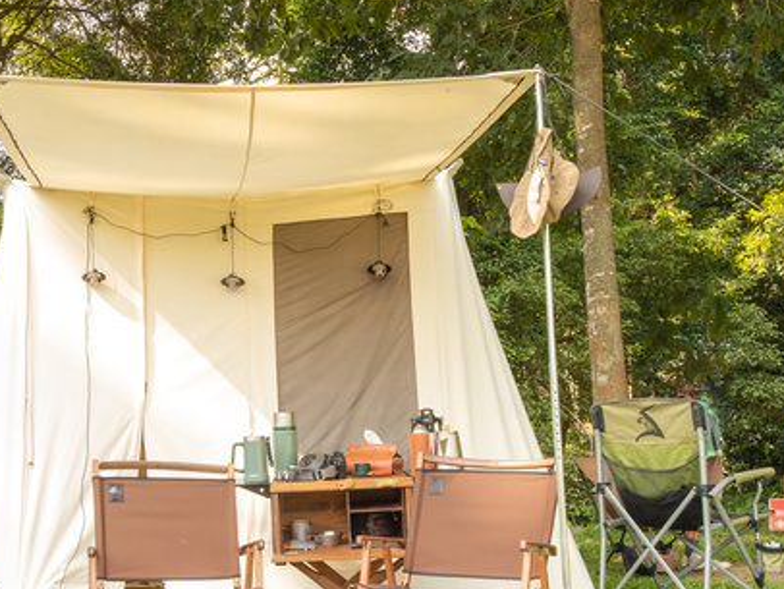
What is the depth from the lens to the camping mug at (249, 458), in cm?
409.8
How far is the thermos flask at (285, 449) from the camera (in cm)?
419.5
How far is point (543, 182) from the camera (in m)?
3.322
